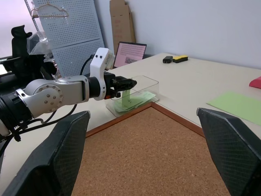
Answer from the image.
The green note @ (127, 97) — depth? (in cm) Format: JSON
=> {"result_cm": 41.4}
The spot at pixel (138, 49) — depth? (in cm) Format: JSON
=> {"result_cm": 100.2}
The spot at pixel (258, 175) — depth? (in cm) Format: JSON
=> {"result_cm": 5.8}
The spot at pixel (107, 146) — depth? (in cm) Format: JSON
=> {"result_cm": 31.2}
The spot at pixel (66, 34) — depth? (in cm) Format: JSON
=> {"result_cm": 128.8}
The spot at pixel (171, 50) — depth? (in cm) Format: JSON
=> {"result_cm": 86.2}
